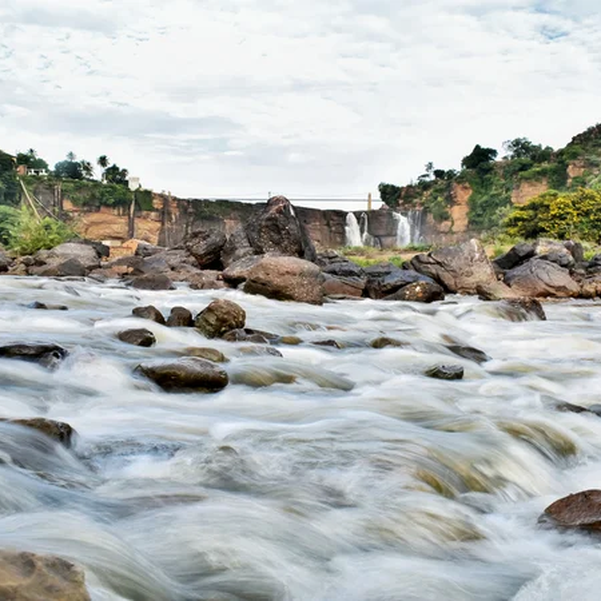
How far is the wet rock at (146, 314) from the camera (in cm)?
869.9
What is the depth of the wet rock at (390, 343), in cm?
810.2
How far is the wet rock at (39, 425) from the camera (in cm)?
379.7
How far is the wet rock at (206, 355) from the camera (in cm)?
646.9
